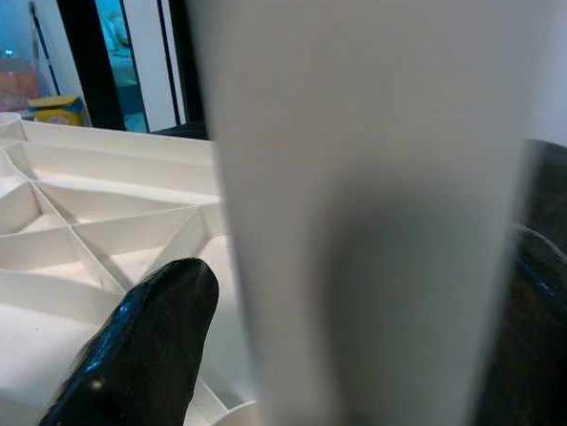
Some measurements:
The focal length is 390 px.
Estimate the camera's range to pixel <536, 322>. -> Roughly 6.1 centimetres.
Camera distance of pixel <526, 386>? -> Roughly 6.2 centimetres.
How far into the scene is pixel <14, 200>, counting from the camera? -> Somewhere near 26.5 centimetres.
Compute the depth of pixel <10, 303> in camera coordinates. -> The camera is 21.1 centimetres from pixel <10, 303>.
